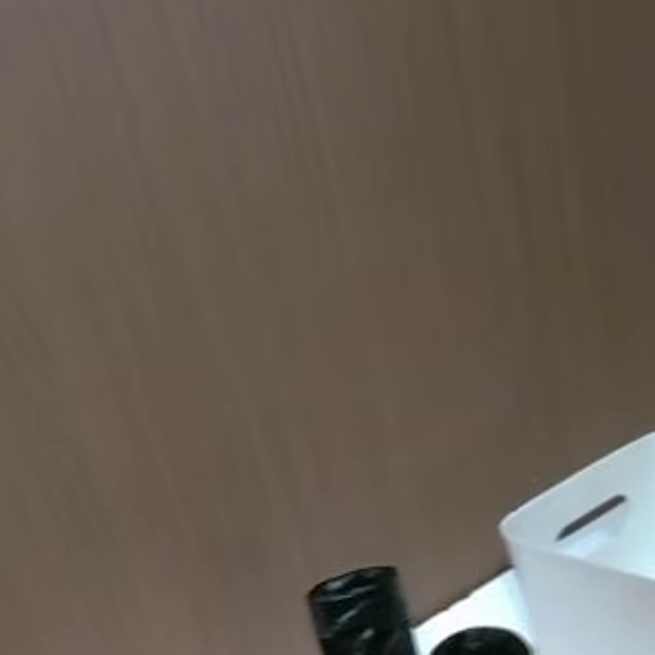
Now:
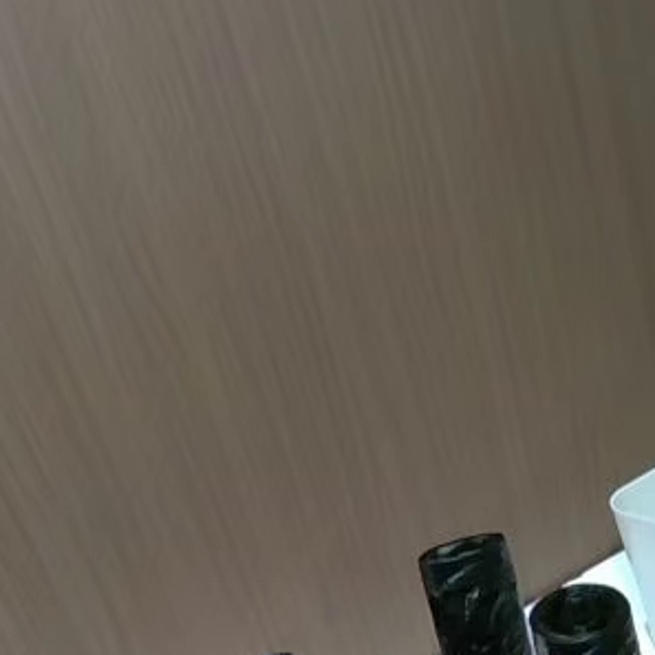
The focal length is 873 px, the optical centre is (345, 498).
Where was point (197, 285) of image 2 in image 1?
[67, 291]
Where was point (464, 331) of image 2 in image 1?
[353, 347]
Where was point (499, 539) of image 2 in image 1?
[392, 573]
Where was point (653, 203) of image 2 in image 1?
[543, 222]
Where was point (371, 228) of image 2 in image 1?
[258, 236]
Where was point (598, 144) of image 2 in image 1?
[490, 160]
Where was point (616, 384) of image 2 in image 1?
[505, 403]
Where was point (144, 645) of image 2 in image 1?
out of view
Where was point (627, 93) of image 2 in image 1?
[519, 110]
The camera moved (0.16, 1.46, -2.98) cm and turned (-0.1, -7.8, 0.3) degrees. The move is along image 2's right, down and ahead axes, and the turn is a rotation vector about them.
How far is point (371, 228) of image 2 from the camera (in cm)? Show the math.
Same point in image 1: (258, 236)
Lens distortion: small
Without the rotation = (258, 236) rotated by (0.1, 7.8, -0.3) degrees = (376, 236)
Disparity in y = 236 - 228 = 8 px, too small to triangulate
Depth by eye ≈ 57.8 cm
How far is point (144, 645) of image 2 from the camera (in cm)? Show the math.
Same point in image 1: out of view, so can't triangulate
Depth by eye ≈ 55.6 cm
